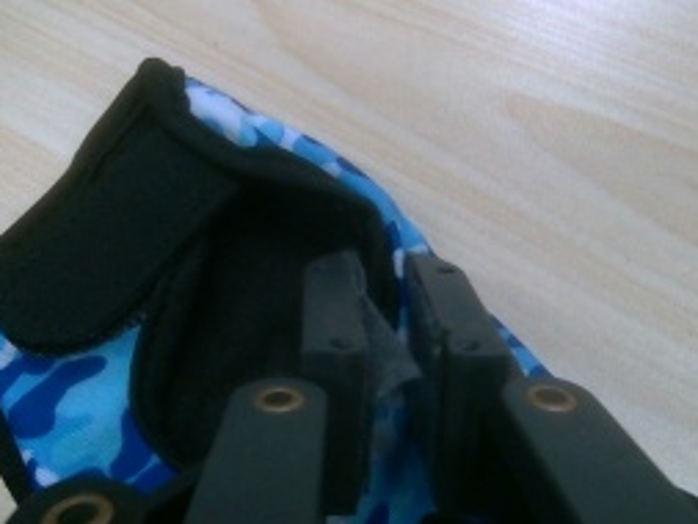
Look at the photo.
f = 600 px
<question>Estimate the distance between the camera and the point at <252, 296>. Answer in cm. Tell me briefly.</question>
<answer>Estimated at 9.1 centimetres.</answer>
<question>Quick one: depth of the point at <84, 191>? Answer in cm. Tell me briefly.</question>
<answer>Roughly 11.0 centimetres from the viewpoint.</answer>
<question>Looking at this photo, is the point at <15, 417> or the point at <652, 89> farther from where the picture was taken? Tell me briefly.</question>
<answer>The farther one is the point at <652, 89>.</answer>
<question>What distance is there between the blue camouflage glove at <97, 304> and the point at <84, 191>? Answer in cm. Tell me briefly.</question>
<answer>About 2.3 centimetres.</answer>
